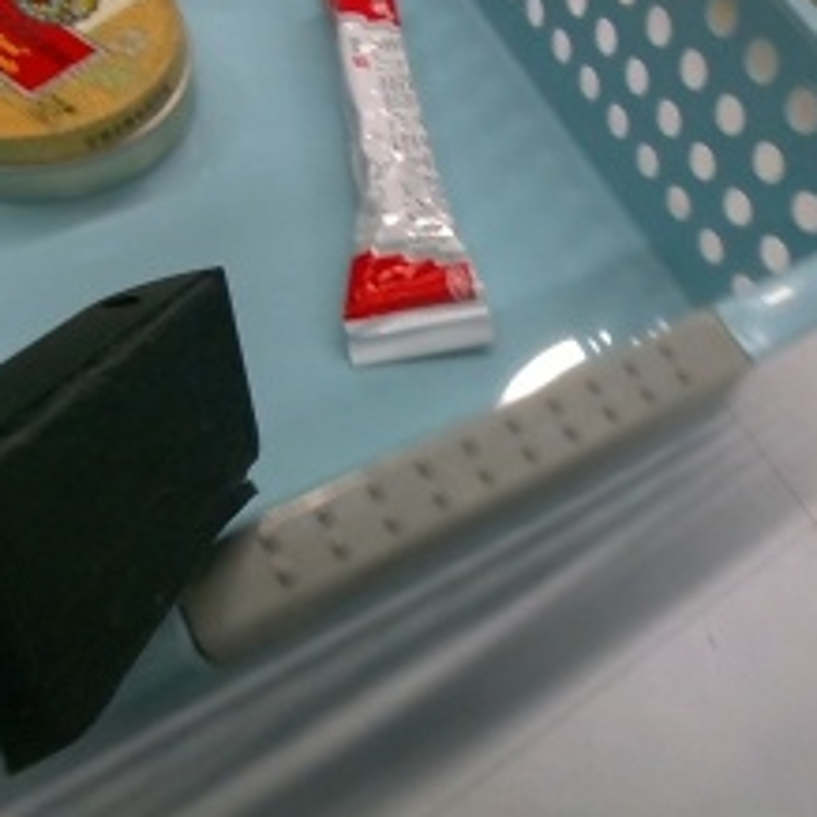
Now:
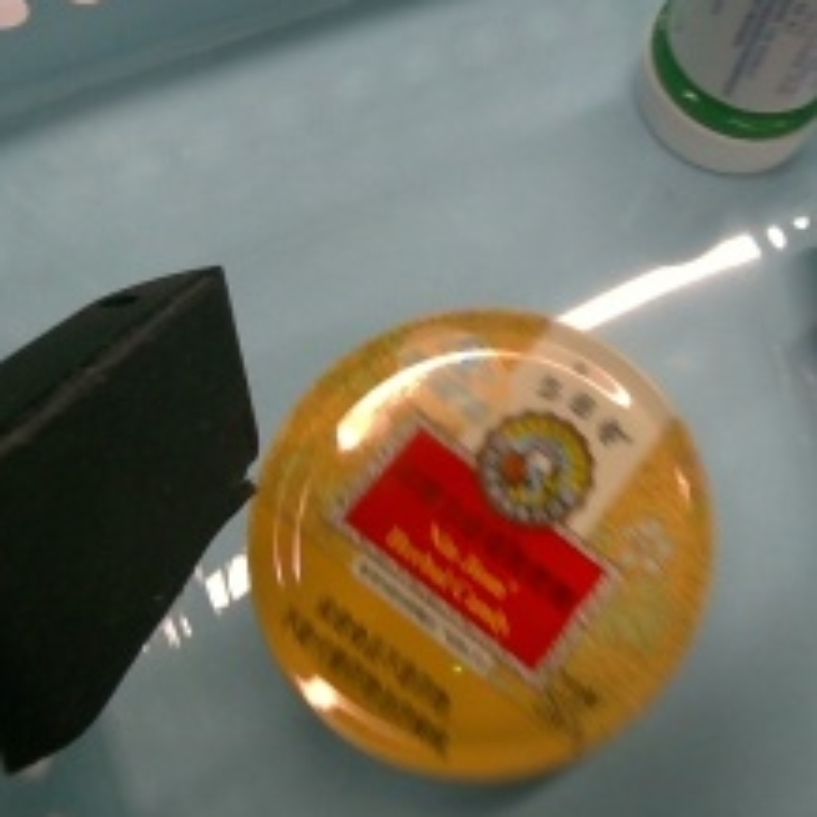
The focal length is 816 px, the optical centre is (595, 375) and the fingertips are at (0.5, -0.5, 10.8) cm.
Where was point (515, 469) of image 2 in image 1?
out of view
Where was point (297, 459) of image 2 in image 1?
out of view
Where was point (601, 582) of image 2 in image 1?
[91, 56]
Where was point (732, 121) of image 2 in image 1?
out of view
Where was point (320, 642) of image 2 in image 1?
out of view
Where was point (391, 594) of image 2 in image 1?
out of view
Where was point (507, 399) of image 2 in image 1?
out of view
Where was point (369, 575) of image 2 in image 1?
out of view
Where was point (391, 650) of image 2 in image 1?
out of view
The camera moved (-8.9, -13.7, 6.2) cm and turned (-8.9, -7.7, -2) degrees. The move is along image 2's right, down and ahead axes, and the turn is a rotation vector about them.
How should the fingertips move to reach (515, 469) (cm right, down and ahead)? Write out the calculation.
Match in image 1: out of view, so can't triangulate
Estimated depth ≈ 12.6 cm
Right of the camera = (x - centre x) · depth / focal length = (515 - 595) · 12.6 / 816 = -1.2 cm
Down from the camera = (y - centre y) · depth / focal length = (469 - 375) · 12.6 / 816 = 1.5 cm
Offset = (right, down, depth) - fingertips = (-1.2, 1.5, 12.6) - (0.5, -0.5, 10.8) = (-1.7, 2.0, 1.8) cm
Would the fingertips close on that exact spot? no
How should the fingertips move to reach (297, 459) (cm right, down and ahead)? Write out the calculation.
Match in image 1: out of view, so can't triangulate
Estimated depth ≈ 12.1 cm
Right of the camera = (x - centre x) · depth / focal length = (297 - 595) · 12.1 / 816 = -4.4 cm
Down from the camera = (y - centre y) · depth / focal length = (459 - 375) · 12.1 / 816 = 1.2 cm
Offset = (right, down, depth) - fingertips = (-4.4, 1.2, 12.1) - (0.5, -0.5, 10.8) = (-4.9, 1.7, 1.3) cm
Would the fingertips close on that exact spot? no
